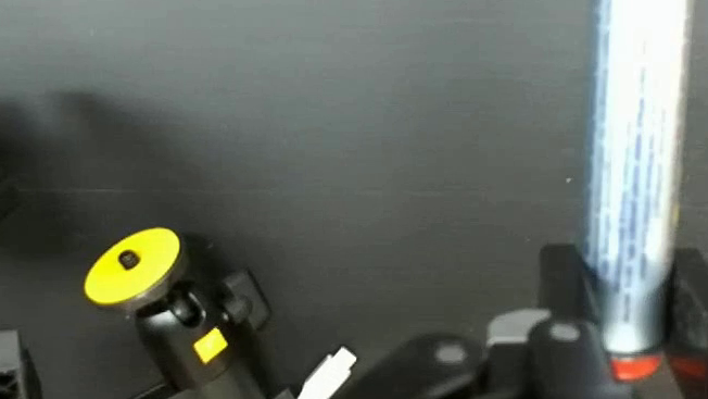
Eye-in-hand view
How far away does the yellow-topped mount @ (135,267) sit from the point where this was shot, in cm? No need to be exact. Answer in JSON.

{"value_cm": 28}

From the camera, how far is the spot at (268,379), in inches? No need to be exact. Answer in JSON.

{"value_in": 13}

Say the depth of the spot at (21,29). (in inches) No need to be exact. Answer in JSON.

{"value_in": 12}

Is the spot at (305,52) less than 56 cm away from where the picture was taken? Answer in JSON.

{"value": true}

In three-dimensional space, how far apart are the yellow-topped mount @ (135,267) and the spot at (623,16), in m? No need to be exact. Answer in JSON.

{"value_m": 0.20}

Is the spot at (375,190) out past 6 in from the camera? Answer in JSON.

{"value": true}

